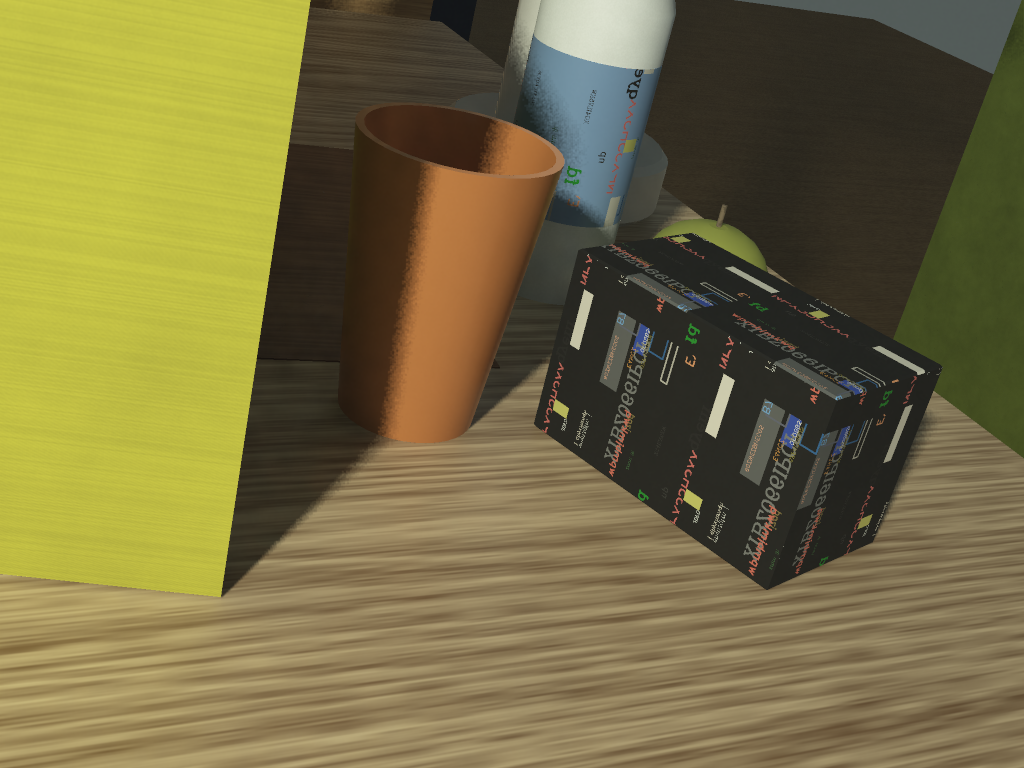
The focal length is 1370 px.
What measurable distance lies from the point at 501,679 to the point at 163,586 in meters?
0.100

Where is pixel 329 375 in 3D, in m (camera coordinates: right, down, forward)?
(-0.071, -0.003, 0.534)

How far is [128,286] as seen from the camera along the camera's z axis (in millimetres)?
349

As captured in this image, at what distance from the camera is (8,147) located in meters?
0.329

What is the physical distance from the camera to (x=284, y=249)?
633mm

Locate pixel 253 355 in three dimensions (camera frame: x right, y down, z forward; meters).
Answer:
(-0.068, -0.008, 0.362)

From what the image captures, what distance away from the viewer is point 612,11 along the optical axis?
1.917 ft

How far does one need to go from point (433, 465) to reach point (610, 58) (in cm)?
21.1

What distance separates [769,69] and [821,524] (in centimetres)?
467.1

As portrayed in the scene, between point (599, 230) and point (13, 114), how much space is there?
0.348m

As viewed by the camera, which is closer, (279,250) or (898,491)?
(898,491)

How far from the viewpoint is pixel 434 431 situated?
19.77 inches

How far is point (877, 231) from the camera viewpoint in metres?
3.436

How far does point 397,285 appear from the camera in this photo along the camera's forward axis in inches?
18.48

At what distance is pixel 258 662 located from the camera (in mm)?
377

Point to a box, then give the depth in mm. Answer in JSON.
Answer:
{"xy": [732, 402], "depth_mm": 462}

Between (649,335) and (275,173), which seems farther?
(649,335)

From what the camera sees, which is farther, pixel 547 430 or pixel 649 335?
pixel 547 430
